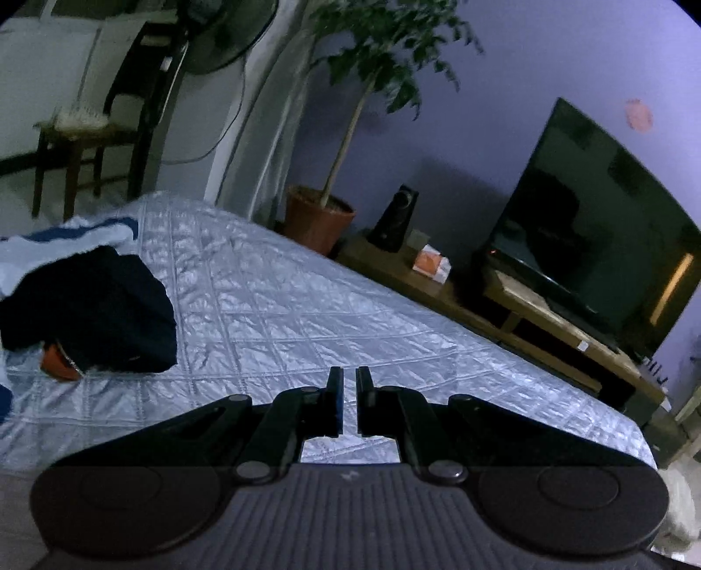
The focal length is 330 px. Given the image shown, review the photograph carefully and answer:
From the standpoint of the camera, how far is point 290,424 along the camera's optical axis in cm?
7.8

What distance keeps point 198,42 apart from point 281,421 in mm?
1124

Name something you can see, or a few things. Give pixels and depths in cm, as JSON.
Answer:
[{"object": "low wooden bench", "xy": [548, 325], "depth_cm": 95.8}, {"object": "dark television", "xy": [592, 228], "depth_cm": 93.1}, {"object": "black speaker", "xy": [397, 219], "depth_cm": 116.4}, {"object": "potted tree", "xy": [318, 217], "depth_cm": 100.5}, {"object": "dark navy garment", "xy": [97, 307], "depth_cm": 18.5}]

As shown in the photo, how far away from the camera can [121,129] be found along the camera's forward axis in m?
0.925

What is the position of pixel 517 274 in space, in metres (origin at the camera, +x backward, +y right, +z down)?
(-1.087, 0.619, -0.089)

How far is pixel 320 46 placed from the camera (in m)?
0.900

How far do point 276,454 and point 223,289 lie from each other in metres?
0.377

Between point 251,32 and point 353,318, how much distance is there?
94.7 cm

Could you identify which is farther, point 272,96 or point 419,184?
point 419,184

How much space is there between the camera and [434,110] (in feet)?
3.824

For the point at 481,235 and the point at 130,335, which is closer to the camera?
the point at 130,335

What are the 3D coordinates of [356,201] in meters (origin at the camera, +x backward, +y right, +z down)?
(-1.380, 0.037, -0.423)

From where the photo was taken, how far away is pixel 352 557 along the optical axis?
3.6 centimetres

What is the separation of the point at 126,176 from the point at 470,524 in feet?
4.827

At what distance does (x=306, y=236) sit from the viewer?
41.01 inches

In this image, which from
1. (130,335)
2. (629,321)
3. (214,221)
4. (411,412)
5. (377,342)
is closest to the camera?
(411,412)

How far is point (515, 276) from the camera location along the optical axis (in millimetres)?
1094

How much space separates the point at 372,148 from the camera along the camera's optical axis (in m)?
1.288
